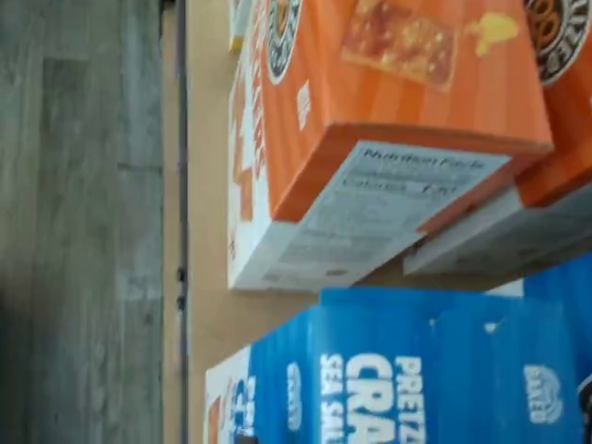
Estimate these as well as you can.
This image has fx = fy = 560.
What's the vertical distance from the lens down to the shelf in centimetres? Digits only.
33.6

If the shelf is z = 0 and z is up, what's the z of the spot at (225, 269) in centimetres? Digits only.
0.0

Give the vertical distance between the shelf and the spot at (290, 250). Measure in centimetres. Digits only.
9.3

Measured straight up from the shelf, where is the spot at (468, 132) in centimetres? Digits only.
21.0

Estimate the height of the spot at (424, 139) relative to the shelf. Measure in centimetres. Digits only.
20.5

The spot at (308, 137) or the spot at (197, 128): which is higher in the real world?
spot at (308, 137)

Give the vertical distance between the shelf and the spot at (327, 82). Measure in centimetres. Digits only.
20.8

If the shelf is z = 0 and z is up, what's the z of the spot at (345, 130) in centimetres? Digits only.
20.7

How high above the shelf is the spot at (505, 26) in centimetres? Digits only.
20.9

